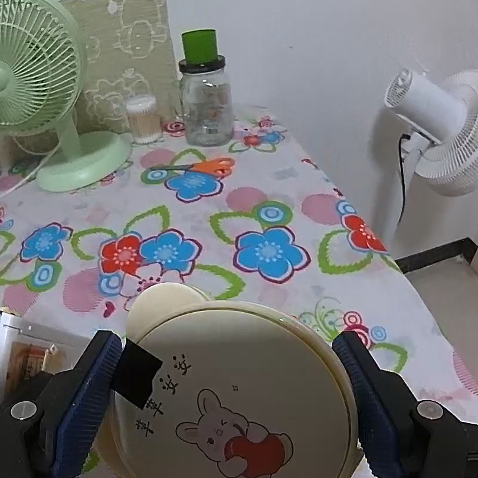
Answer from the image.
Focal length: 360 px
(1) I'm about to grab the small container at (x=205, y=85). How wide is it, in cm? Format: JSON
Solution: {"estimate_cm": 7.5}
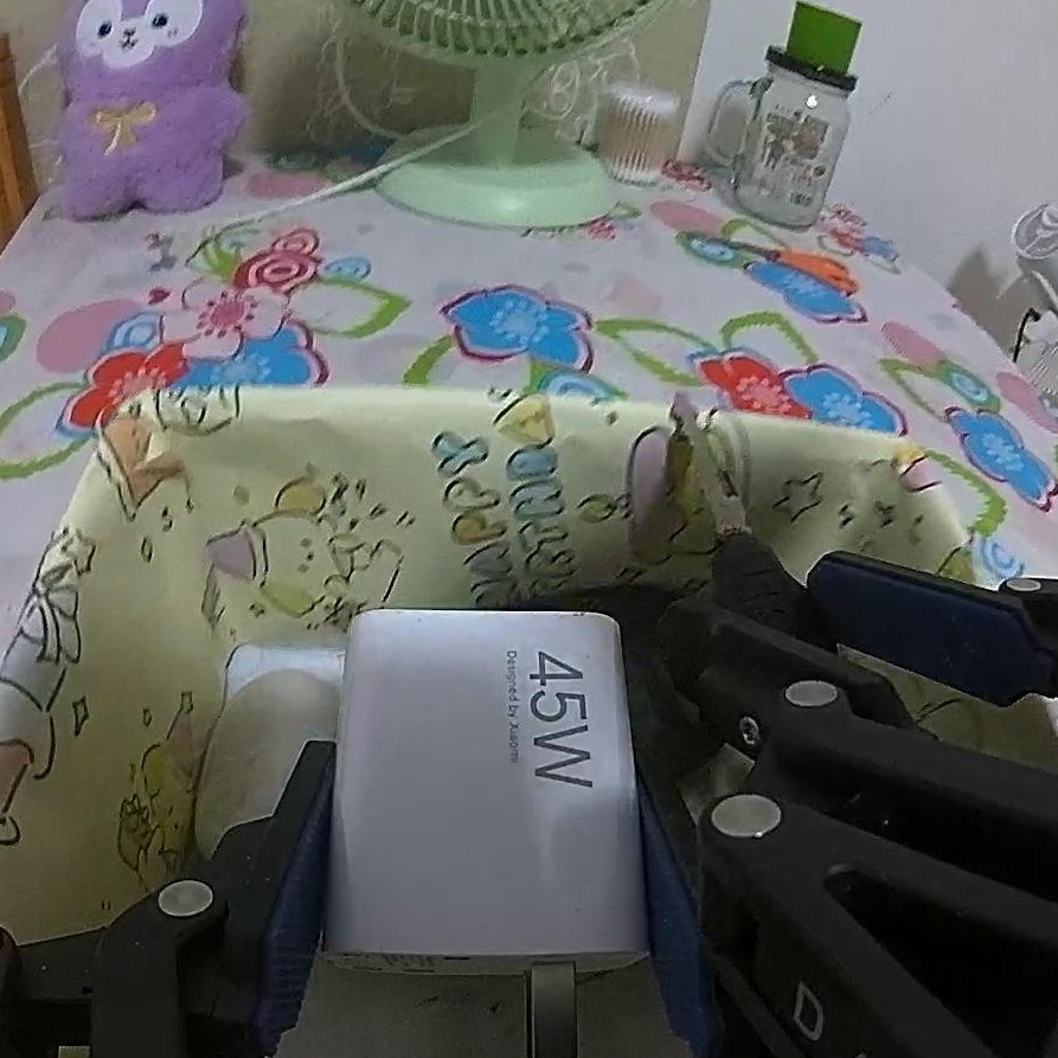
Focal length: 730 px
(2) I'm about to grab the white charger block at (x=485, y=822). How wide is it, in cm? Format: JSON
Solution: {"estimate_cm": 4.3}
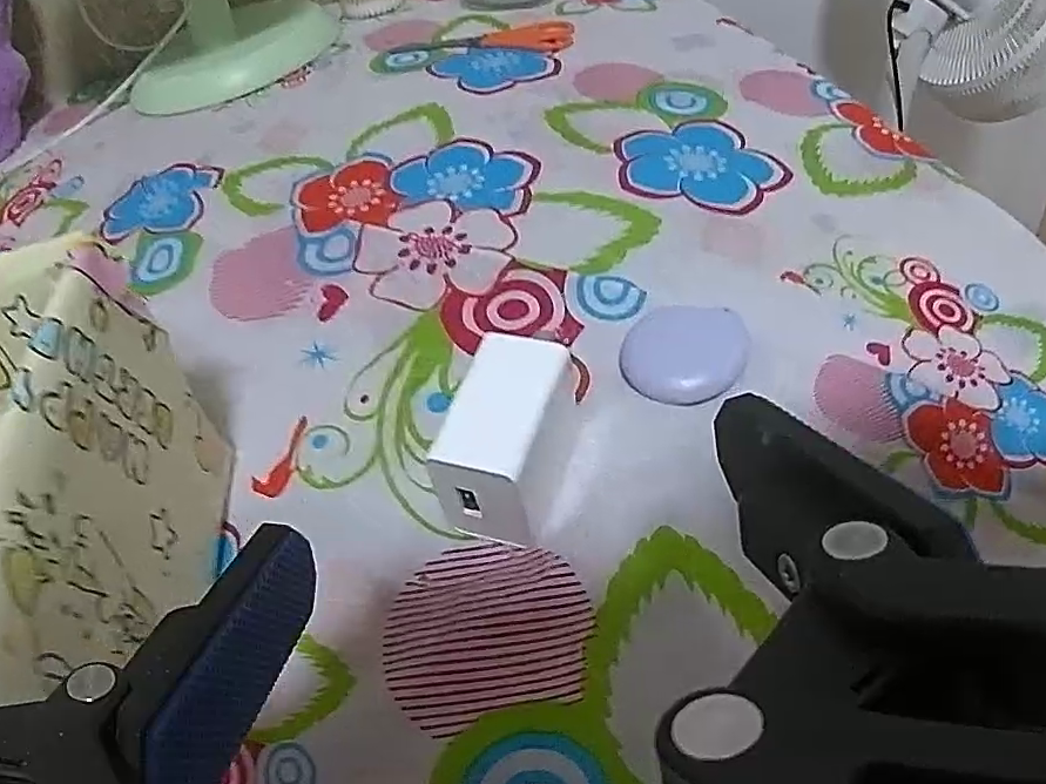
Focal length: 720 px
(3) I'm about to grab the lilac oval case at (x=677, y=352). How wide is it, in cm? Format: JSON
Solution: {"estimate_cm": 4.2}
